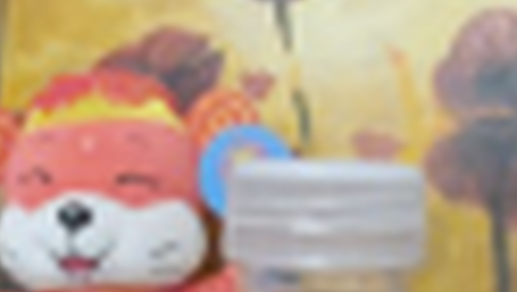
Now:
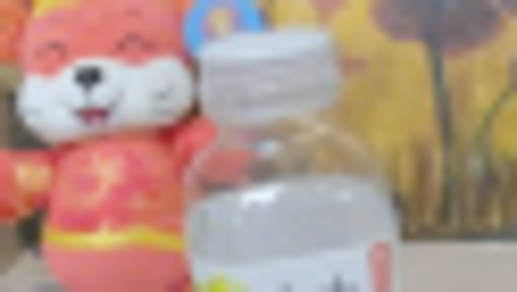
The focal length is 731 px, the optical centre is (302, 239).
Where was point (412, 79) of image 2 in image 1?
[469, 250]
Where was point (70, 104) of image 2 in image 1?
[51, 248]
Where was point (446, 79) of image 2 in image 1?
[510, 252]
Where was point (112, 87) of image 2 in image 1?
[102, 233]
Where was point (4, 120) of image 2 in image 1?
out of view
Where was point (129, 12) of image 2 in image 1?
[133, 143]
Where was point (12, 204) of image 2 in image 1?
out of view
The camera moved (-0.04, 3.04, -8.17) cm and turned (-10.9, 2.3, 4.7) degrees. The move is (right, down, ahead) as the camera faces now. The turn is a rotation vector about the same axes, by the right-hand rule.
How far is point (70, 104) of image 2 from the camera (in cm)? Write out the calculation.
Match in image 1: (51, 248)
Lens distortion: too large to triangulate
Depth ≈ 41.0 cm
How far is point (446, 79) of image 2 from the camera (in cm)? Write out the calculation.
Match in image 1: (510, 252)
Lens distortion: too large to triangulate
Depth ≈ 47.3 cm
